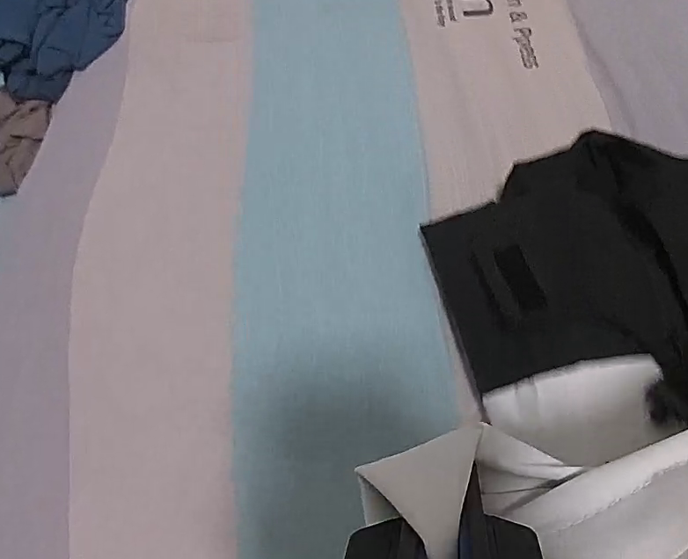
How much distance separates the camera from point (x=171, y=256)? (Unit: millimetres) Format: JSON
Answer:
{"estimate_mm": 397}
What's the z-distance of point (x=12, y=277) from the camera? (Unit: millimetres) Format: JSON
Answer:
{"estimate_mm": 454}
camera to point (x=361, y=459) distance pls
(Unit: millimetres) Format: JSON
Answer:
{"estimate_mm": 305}
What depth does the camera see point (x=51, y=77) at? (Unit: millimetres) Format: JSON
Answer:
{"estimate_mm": 527}
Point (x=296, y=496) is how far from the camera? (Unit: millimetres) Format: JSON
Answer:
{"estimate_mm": 306}
